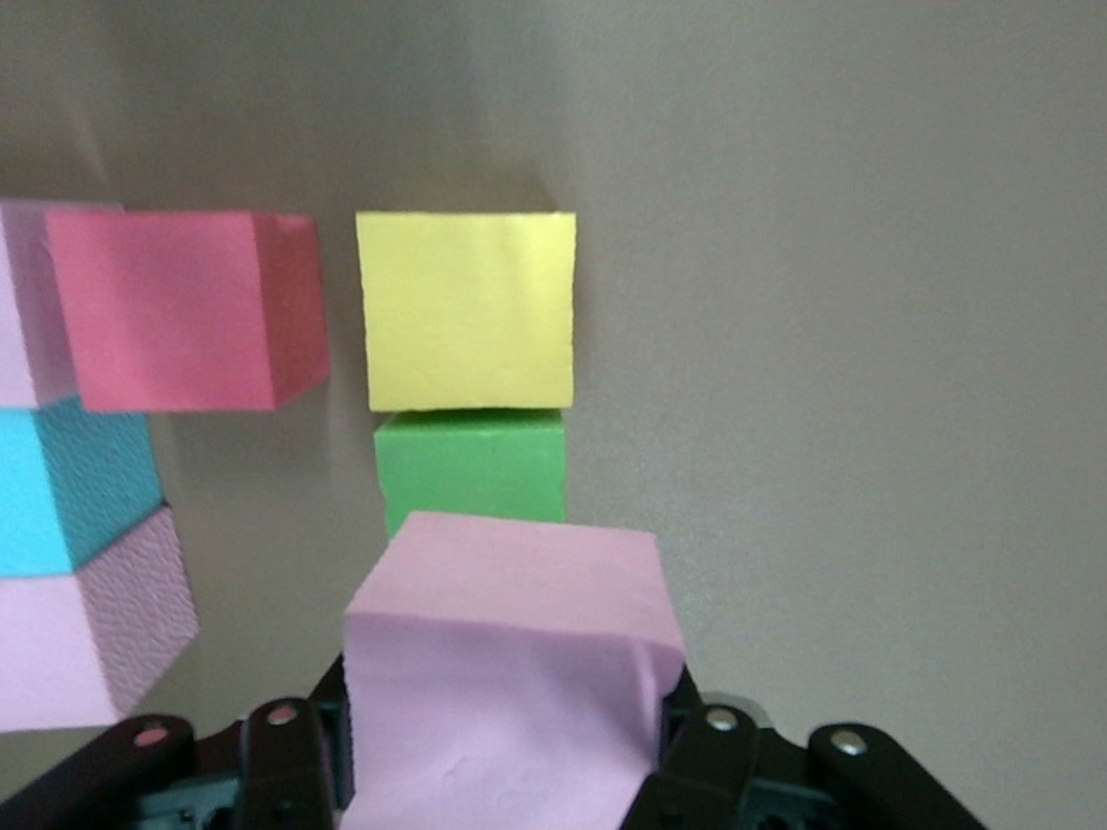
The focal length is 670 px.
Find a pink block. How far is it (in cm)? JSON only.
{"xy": [194, 310], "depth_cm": 19.5}
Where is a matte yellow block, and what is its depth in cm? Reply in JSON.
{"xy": [467, 289], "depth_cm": 19.8}
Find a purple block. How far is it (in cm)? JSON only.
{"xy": [37, 362], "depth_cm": 19.6}
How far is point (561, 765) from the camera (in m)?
0.129
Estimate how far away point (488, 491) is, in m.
0.216
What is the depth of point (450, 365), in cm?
20.4
